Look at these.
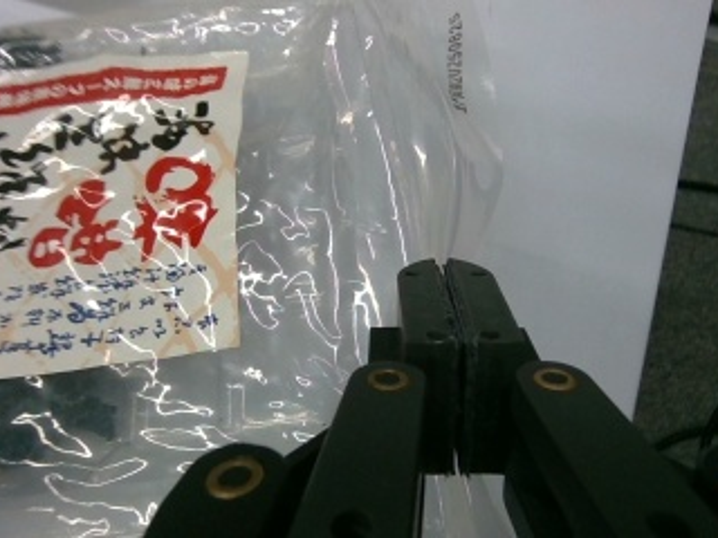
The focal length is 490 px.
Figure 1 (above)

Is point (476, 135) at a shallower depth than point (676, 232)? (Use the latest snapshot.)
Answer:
yes
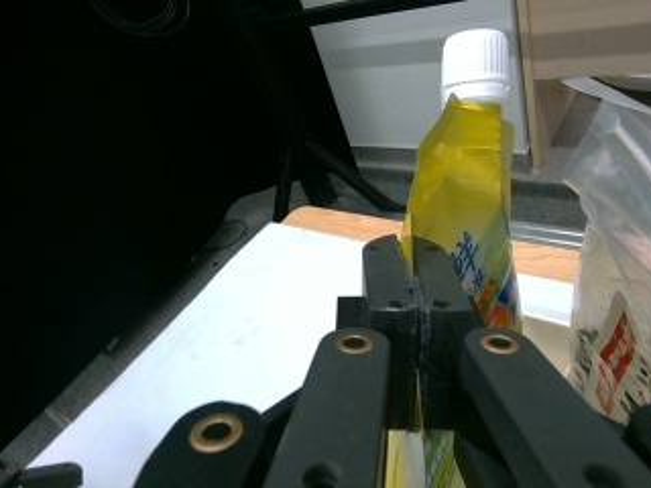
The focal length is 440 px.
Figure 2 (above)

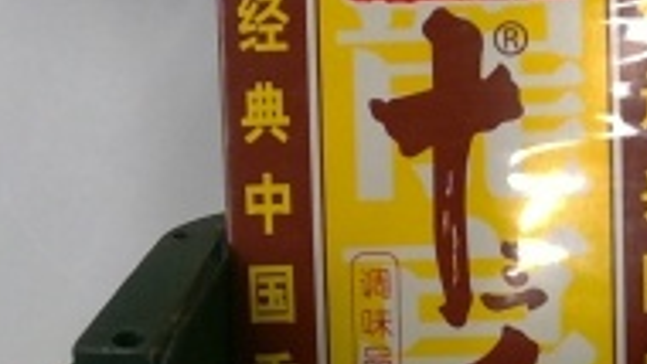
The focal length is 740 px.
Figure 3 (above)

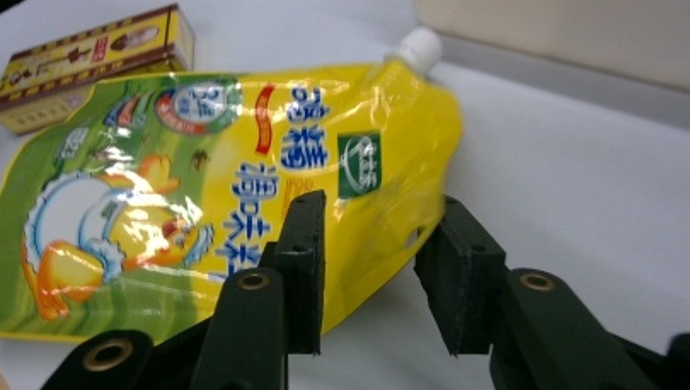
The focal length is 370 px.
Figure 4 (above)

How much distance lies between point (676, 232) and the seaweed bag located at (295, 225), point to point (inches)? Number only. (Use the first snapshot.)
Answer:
35.1
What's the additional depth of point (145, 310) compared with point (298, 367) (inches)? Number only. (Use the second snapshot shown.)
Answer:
44.4
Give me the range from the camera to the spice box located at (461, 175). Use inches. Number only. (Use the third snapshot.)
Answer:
3.1
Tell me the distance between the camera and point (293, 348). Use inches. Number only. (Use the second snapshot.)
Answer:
18.1
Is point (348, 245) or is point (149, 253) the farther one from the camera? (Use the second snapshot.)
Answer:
point (149, 253)
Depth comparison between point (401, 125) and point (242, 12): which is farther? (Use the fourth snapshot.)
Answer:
point (242, 12)
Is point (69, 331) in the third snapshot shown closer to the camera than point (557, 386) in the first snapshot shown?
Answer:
no
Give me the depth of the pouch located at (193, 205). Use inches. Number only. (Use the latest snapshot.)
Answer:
6.2
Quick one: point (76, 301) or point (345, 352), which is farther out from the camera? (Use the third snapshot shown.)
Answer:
point (76, 301)
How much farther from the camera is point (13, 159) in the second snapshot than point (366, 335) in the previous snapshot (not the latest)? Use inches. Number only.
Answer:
43.2
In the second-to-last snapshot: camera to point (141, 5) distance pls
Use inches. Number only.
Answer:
9.9
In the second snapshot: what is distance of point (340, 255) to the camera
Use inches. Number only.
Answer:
21.4
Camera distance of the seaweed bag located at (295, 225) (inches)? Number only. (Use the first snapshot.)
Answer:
6.1
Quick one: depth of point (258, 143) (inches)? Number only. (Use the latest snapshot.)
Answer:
6.9
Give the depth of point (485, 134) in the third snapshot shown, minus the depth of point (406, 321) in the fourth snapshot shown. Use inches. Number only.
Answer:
-2.0
